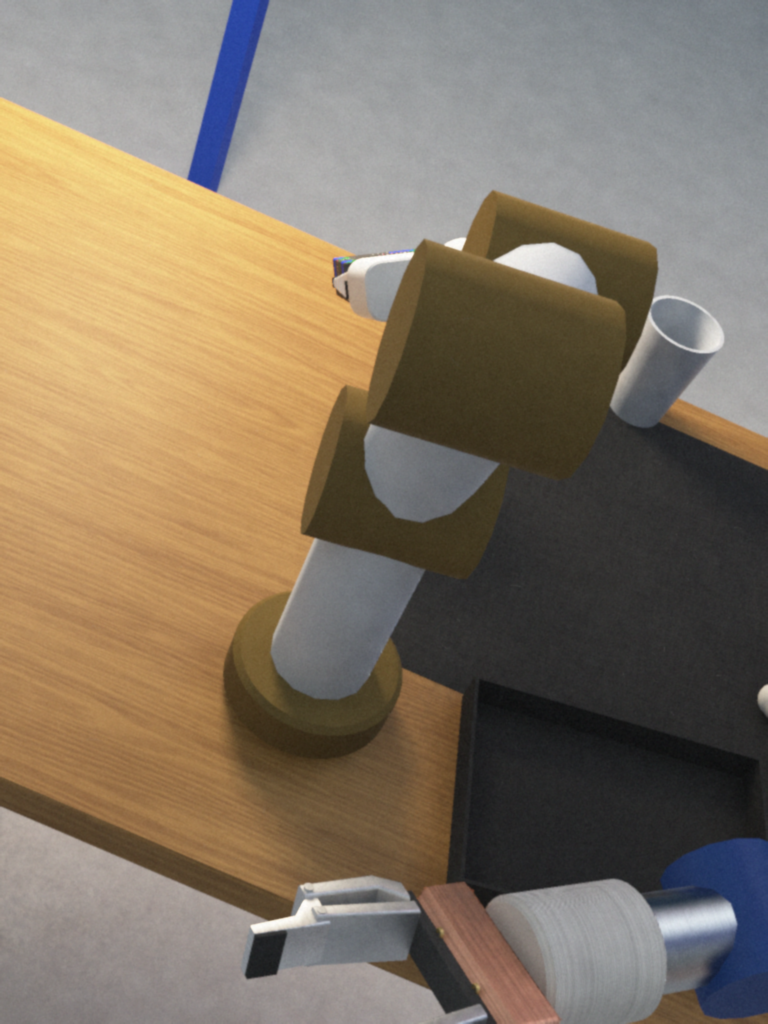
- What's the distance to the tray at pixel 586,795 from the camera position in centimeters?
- 90.8 centimeters.
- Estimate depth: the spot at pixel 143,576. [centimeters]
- 91.8 centimeters.
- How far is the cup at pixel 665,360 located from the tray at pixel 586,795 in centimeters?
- 39.1 centimeters.
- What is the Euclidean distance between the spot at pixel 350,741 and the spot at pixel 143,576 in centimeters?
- 18.1 centimeters.
